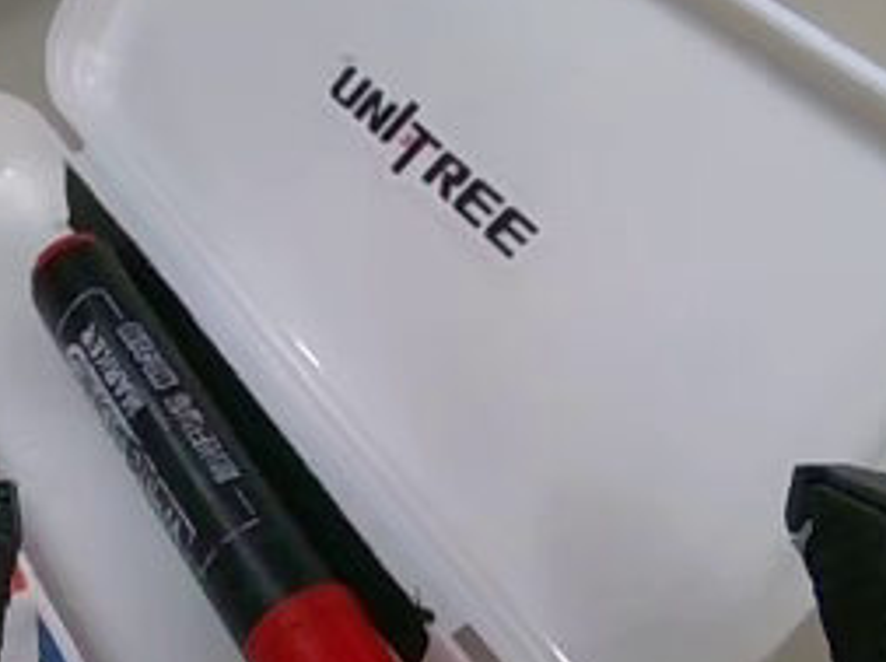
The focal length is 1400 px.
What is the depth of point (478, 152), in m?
0.181
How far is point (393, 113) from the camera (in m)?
0.192
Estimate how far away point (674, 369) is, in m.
0.159
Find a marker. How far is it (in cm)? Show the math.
Location: (313, 649)
Edges: (190, 563), (282, 505)
Apparent size = √((282 - 190)² + (563 - 505)²) = 109 px
Physical size ≈ 1.4 cm
Depth = focal length · physical size / apparent size = 1400 · 1.4 / 109 = 18.0 cm
